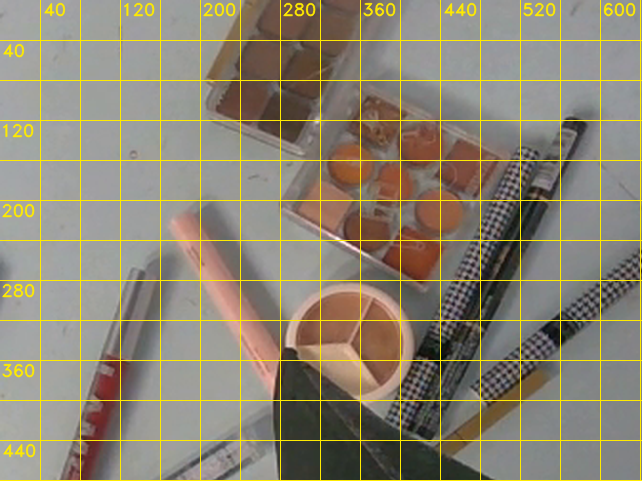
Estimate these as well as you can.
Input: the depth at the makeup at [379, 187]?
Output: 35.5 centimetres
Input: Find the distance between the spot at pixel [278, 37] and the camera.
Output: 37.7 centimetres
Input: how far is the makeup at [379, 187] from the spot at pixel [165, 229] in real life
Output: 9.4 centimetres
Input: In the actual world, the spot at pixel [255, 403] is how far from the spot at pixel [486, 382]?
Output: 9.1 centimetres
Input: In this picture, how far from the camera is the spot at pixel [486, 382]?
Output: 33.6 centimetres
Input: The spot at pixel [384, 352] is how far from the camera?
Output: 33.3 centimetres
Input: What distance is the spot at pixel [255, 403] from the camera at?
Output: 34.5 centimetres
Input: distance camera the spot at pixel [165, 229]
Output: 36.4 centimetres
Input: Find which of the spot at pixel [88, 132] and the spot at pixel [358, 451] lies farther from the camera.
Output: the spot at pixel [88, 132]
